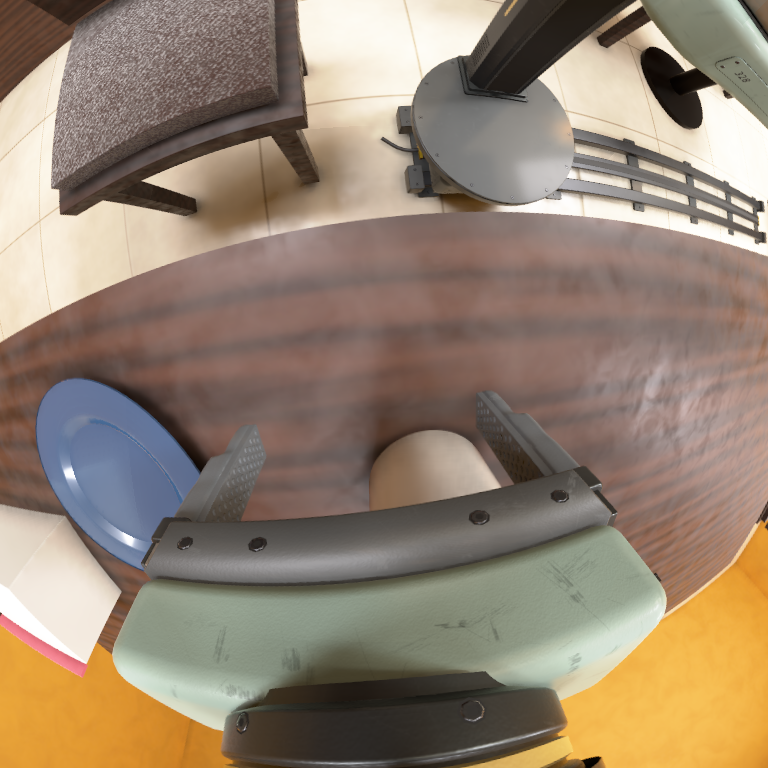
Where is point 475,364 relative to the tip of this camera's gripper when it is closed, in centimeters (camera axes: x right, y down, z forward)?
(6.8, -3.4, 4.7)

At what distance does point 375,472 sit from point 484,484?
77 millimetres

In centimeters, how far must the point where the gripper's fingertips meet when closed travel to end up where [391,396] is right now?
5.3

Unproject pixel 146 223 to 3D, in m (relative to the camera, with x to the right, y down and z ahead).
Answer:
(-0.750, -0.507, 0.762)

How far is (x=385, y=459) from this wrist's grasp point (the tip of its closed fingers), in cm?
5.6

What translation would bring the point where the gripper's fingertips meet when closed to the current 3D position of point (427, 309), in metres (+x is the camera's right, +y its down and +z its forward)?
(0.034, -0.066, 0.032)

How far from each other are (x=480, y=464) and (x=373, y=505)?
0.226ft

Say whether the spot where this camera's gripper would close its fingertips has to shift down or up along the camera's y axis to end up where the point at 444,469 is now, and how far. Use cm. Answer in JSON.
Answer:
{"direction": "down", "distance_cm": 2.6}

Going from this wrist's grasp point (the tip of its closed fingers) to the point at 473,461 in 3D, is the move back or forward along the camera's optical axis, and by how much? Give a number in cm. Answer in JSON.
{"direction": "forward", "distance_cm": 2.5}

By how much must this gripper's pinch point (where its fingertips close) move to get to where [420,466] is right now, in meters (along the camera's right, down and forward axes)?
(0.029, 0.025, 0.019)

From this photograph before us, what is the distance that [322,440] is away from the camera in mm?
220

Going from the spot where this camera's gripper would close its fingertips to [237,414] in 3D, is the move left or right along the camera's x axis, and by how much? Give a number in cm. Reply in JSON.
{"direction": "left", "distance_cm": 9.2}

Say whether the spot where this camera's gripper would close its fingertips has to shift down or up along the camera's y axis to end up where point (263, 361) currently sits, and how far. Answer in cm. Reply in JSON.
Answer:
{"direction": "up", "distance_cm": 3.5}

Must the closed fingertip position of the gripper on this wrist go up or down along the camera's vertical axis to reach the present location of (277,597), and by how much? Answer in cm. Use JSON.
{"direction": "down", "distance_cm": 1.9}

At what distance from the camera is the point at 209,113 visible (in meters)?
0.30

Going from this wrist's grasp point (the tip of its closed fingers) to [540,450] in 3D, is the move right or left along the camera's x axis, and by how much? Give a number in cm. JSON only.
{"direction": "right", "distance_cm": 6.3}

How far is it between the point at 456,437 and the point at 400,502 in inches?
2.76

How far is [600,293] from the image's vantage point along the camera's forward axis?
0.647 feet

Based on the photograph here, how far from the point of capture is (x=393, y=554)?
60 millimetres

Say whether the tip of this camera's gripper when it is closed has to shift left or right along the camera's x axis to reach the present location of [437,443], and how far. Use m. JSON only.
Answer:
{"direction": "right", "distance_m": 0.042}
